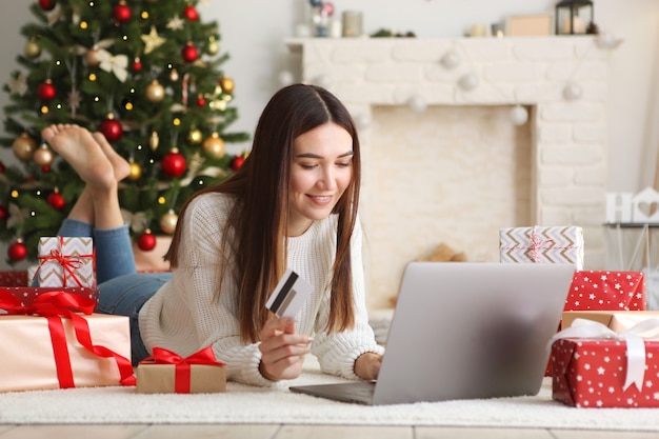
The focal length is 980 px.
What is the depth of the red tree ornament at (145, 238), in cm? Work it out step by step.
Edge pixels: (147, 228), (147, 251)
Real size: about 9.8 cm
Size in pixels = 251 - 228 = 23 px
Distance from the camera = focal length * real size / size in pixels = 980 * 9.8 / 23 = 417.6 cm
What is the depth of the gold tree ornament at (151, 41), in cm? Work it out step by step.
Edge pixels: (144, 53), (163, 37)
Real size: about 11.1 cm
Size in pixels = sqrt((163 - 144)^2 + (53 - 37)^2) = 25 px
Distance from the camera = focal length * real size / size in pixels = 980 * 11.1 / 25 = 435.1 cm
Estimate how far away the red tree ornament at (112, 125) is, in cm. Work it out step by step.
Edge pixels: (104, 119), (120, 138)
Real size: about 10.3 cm
Size in pixels = sqrt((120 - 104)^2 + (138 - 119)^2) = 25 px
Distance from the camera = focal length * real size / size in pixels = 980 * 10.3 / 25 = 403.8 cm
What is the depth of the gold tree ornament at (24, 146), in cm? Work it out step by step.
Edge pixels: (15, 139), (32, 157)
Real size: about 10.9 cm
Size in pixels = sqrt((32 - 15)^2 + (157 - 139)^2) = 25 px
Distance from the camera = focal length * real size / size in pixels = 980 * 10.9 / 25 = 427.3 cm
